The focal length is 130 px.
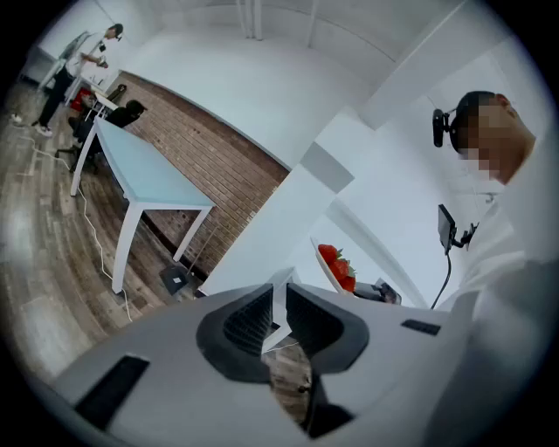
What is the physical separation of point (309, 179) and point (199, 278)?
143.9 centimetres

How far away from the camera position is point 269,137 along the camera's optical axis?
101.6 centimetres

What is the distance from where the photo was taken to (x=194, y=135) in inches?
43.65

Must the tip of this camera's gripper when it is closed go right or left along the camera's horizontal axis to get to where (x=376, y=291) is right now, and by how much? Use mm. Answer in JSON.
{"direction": "right", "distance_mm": 213}

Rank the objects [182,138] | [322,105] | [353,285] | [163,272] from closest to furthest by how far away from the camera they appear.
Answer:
1. [353,285]
2. [163,272]
3. [322,105]
4. [182,138]

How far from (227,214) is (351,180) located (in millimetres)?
1087

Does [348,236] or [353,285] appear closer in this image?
[353,285]

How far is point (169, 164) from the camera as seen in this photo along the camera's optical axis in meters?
1.03

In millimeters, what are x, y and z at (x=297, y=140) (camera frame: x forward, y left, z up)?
(1025, -149, 690)

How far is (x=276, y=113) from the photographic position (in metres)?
1.00

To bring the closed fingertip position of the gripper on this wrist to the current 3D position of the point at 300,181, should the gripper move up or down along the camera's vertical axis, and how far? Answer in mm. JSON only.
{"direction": "up", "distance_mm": 365}

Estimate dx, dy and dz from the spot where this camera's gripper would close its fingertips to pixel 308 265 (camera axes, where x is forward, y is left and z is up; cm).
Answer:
(102.7, -25.0, -34.7)

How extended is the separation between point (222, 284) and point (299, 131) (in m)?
1.48

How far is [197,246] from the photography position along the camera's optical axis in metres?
1.19

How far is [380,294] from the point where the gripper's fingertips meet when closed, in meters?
0.28

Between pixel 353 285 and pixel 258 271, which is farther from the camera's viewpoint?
pixel 258 271

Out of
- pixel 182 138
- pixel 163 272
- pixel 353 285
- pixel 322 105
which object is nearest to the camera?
pixel 353 285

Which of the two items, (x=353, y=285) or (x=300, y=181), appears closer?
(x=353, y=285)

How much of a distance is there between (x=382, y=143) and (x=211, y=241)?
196.4 centimetres

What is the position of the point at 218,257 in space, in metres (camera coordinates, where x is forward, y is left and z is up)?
(1.211, 0.603, -0.353)

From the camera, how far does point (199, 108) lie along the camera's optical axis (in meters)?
1.08

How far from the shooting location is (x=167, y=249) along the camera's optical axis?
1163mm

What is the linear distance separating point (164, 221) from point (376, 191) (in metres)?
2.18

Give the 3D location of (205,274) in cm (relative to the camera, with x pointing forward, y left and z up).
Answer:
(121.7, 77.3, -55.5)

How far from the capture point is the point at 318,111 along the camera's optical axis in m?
1.00

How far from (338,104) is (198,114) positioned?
4.862ft

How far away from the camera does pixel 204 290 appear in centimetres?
101.4
